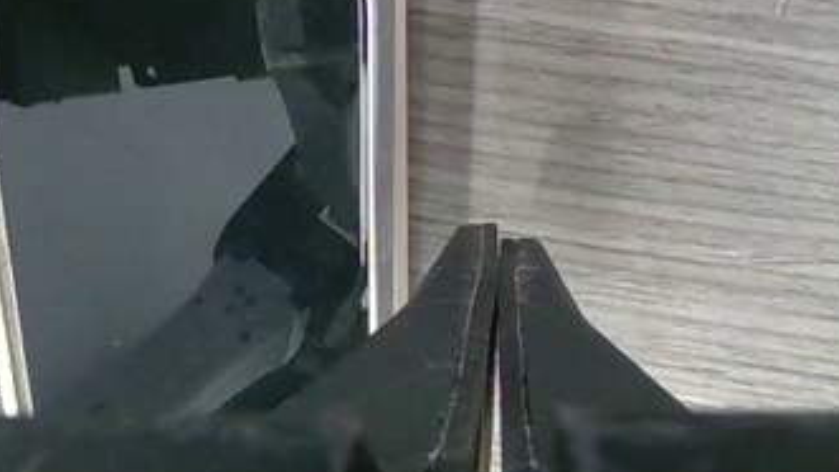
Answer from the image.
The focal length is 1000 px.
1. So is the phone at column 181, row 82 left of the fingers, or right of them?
Easy: left.
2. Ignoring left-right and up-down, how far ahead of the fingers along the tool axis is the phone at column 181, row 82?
28 mm or so.
